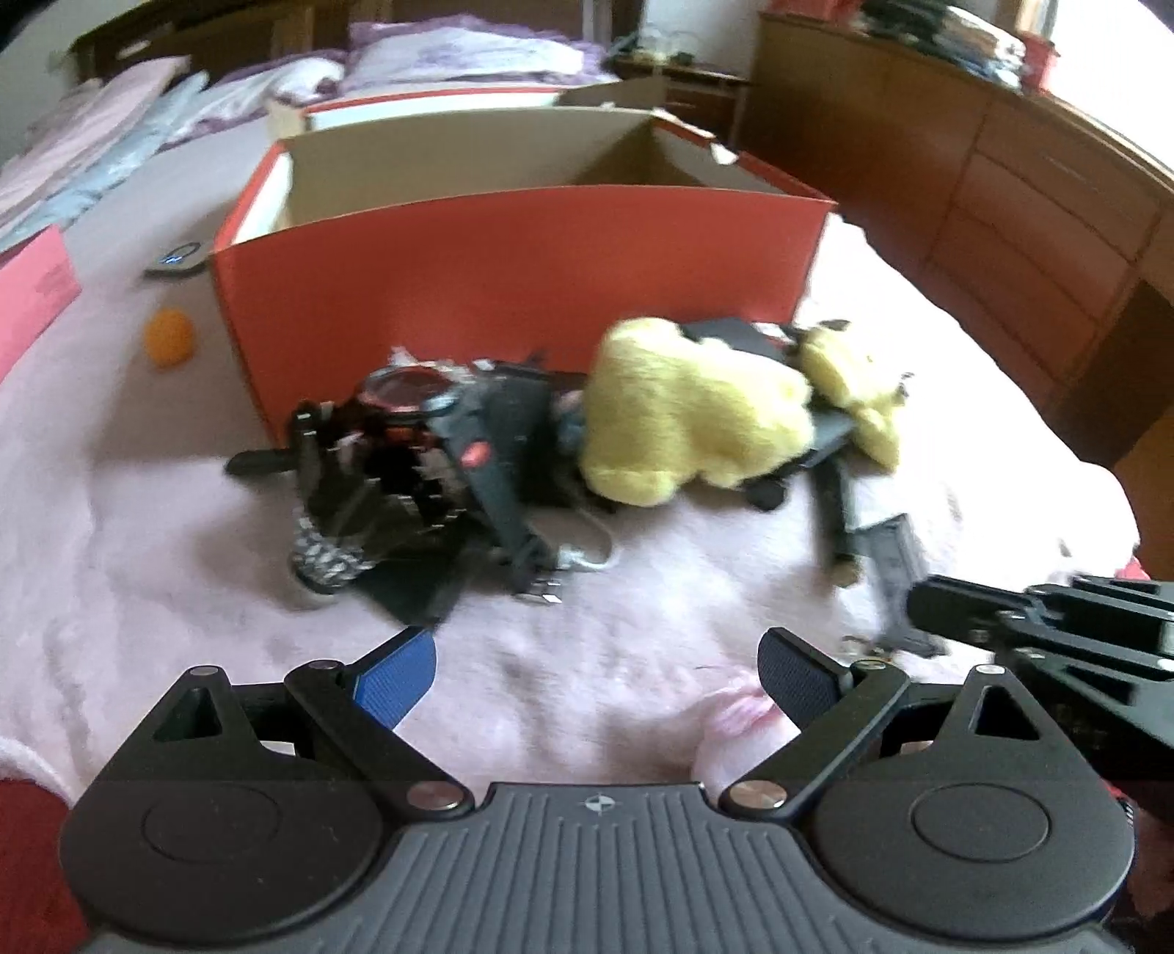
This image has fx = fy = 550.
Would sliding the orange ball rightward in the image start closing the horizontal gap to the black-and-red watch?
Yes.
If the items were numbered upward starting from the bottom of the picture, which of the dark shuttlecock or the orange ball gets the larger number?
The orange ball.
